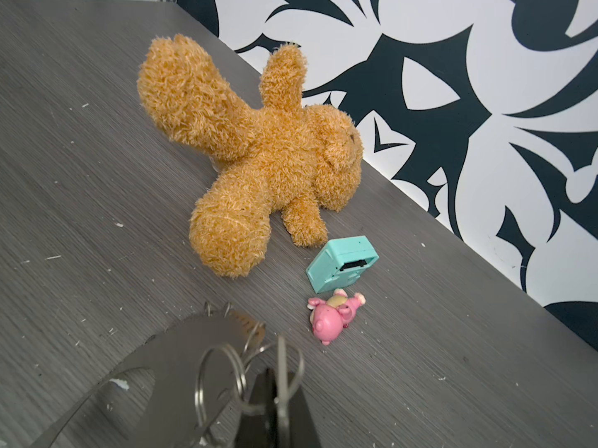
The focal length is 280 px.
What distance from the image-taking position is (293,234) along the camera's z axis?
350mm

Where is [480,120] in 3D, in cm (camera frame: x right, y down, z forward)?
(31.4, -16.9, 51.7)

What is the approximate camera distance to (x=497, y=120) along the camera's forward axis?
19.94 inches

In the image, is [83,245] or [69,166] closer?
[83,245]

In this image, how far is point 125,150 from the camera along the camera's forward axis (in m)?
0.318

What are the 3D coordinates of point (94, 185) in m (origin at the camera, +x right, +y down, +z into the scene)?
(-0.213, -0.037, 0.273)

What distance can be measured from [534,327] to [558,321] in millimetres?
100

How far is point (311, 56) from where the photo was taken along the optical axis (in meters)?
0.590

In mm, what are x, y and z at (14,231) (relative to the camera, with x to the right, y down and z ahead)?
(-239, 6, 215)

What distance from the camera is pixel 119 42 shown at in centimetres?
44.4

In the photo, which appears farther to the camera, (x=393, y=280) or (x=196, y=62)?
(x=393, y=280)

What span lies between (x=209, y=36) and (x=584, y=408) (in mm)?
906

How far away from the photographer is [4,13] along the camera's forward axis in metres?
0.359

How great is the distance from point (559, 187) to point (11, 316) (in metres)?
0.734

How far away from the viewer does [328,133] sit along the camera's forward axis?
35.7 centimetres

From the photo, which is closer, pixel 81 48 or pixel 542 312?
pixel 81 48

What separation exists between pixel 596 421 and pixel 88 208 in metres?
0.711

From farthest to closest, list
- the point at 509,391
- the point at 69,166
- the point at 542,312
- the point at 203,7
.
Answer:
the point at 203,7
the point at 542,312
the point at 509,391
the point at 69,166

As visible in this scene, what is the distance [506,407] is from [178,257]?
1.399ft

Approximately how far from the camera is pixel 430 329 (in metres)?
0.381

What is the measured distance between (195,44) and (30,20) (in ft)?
1.222

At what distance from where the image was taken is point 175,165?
34.0cm

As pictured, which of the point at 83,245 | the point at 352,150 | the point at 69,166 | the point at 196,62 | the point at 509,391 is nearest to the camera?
the point at 196,62
